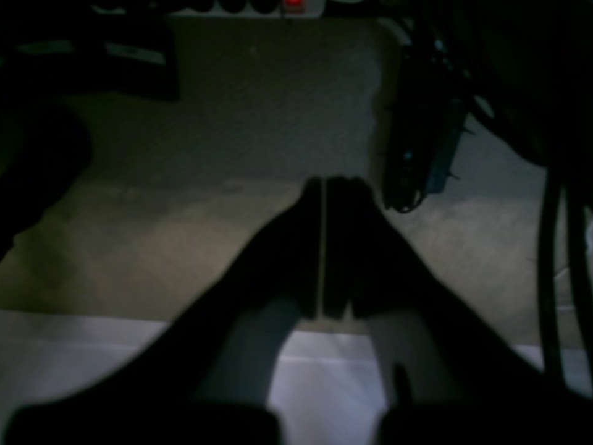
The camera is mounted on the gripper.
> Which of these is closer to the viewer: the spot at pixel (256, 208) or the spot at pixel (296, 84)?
The spot at pixel (296, 84).
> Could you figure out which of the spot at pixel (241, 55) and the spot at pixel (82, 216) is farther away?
The spot at pixel (82, 216).
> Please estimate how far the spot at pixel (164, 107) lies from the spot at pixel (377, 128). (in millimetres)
276 mm.
